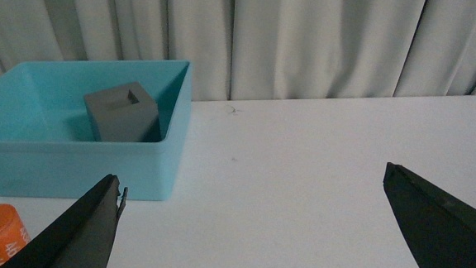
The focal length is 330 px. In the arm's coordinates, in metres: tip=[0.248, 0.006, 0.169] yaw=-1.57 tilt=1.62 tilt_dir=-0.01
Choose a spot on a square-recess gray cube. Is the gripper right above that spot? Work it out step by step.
Square-recess gray cube: at (122, 112)
Where the gripper would land: below the picture
Error right in the picture ~ -0.142 m
Error up in the picture ~ 0.337 m
Picture right, in the arm's axes = (cos(yaw), sin(yaw)) = (cos(-1.57), sin(-1.57)) = (0.001, -1.000)
Picture up, in the arm's axes = (-sin(yaw), cos(yaw)) = (1.000, 0.001)
Move = error right * picture right + error up * picture up = -0.142 * (0.001, -1.000) + 0.337 * (1.000, 0.001) = (0.337, 0.142) m
Target = tip + move = (0.248, 0.006) + (0.337, 0.142) = (0.585, 0.148) m
Distance to move = sqrt(0.337**2 + 0.142**2) = 0.366 m
Lined up (within 0.02 m)? 0.366 >= 0.02, so no
